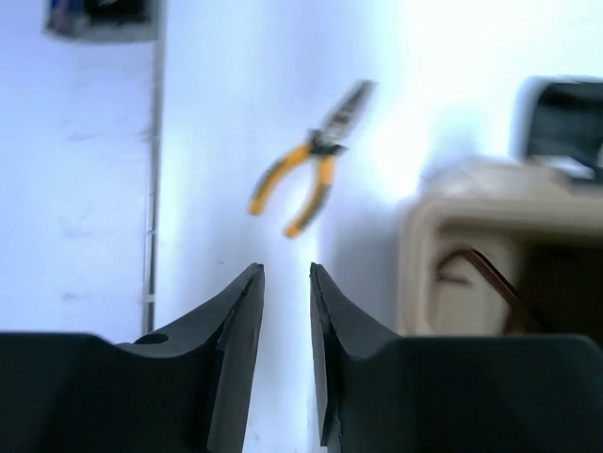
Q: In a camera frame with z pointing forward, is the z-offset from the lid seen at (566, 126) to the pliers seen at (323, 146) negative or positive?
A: positive
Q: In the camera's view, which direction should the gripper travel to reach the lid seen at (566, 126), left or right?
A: right
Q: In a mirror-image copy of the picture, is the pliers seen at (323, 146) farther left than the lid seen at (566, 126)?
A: no
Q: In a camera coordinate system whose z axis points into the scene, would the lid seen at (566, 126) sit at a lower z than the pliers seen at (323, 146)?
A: yes
